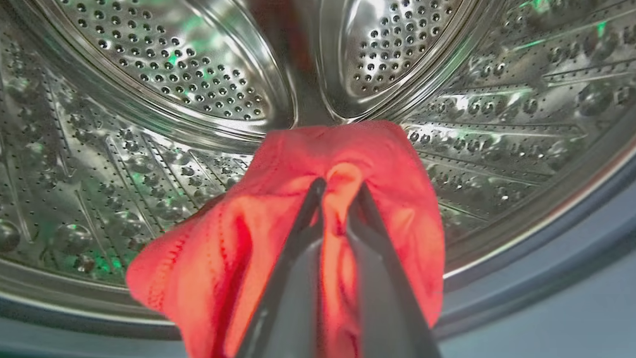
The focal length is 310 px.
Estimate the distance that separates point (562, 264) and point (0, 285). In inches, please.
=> around 10.6in
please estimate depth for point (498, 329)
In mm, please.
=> around 158mm
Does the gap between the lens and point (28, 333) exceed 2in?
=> yes
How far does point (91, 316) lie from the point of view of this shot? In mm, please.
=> around 171mm
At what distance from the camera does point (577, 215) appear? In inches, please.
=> around 5.9in
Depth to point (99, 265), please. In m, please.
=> around 0.193m
